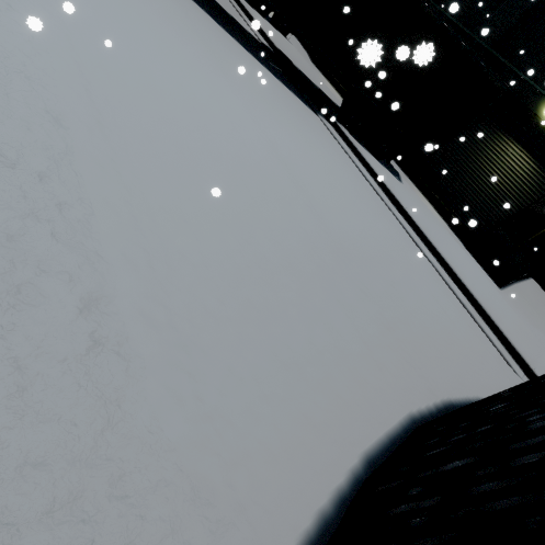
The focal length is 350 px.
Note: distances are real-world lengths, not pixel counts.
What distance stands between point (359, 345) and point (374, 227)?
4181 millimetres

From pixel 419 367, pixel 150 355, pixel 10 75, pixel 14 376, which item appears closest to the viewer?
pixel 14 376

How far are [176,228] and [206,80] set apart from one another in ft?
15.8

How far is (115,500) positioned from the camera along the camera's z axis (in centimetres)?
204

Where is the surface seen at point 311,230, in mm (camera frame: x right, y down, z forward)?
(675, -732, 6013)

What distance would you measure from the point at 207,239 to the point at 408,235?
23.7 feet

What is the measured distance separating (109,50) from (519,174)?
15040mm

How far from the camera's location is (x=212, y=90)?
22.8 ft

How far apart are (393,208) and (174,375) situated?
880 cm

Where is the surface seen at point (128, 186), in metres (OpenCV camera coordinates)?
(-1.57, -0.94, 3.74)

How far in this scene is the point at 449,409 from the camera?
5.37 metres

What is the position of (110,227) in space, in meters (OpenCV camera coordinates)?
(-1.54, -0.44, 3.28)

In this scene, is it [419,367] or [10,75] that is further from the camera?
[419,367]

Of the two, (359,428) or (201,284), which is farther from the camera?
(359,428)

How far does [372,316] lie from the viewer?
219 inches

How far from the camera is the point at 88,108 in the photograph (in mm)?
4095

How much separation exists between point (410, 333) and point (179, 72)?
251 inches

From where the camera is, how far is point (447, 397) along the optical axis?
557cm

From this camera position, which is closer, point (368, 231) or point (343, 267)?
point (343, 267)

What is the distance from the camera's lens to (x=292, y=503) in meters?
2.86

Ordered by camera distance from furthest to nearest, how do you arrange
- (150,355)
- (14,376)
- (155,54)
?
(155,54), (150,355), (14,376)

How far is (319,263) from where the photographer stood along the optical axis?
549 centimetres

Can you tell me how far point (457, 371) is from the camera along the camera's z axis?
638 centimetres
